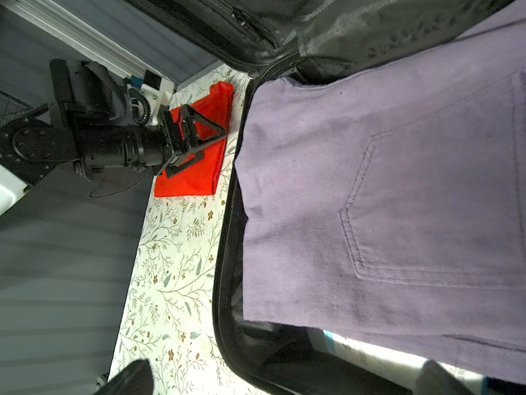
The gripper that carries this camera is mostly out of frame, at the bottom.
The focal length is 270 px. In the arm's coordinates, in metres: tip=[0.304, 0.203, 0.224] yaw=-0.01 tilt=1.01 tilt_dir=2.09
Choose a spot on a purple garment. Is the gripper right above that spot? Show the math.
Purple garment: pixel (453, 185)
Spot straight below the gripper: (399, 351)
Error right in the picture ≈ 0.053 m
Error up in the picture ≈ 0.103 m
Picture right, in the arm's axes = (cos(yaw), sin(yaw)) = (cos(-0.01), sin(-0.01)) = (1.000, -0.010)
Picture up, in the arm's axes = (-sin(yaw), cos(yaw)) = (0.010, 1.000)
Move = error right * picture right + error up * picture up = 0.053 * (1.000, -0.010) + 0.103 * (0.010, 1.000) = (0.054, 0.102) m
Goal = tip + move = (0.304, 0.203) + (0.054, 0.102) = (0.358, 0.305) m
Length of the move = sqrt(0.054^2 + 0.102^2) = 0.115 m
Lined up (within 0.02 m)? 0.115 >= 0.02, so no
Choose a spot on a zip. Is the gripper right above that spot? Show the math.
Zip: pixel (246, 23)
Spot straight below the gripper: (399, 351)
Error right in the picture ≈ -0.092 m
Error up in the picture ≈ 0.302 m
Picture right, in the arm's axes = (cos(yaw), sin(yaw)) = (cos(-0.01), sin(-0.01)) = (1.000, -0.010)
Picture up, in the arm's axes = (-sin(yaw), cos(yaw)) = (0.010, 1.000)
Move = error right * picture right + error up * picture up = -0.092 * (1.000, -0.010) + 0.302 * (0.010, 1.000) = (-0.089, 0.303) m
Goal = tip + move = (0.304, 0.203) + (-0.089, 0.303) = (0.215, 0.506) m
Length of the move = sqrt((-0.089)^2 + 0.303^2) = 0.316 m
Lined up (within 0.02 m)? 0.316 >= 0.02, so no
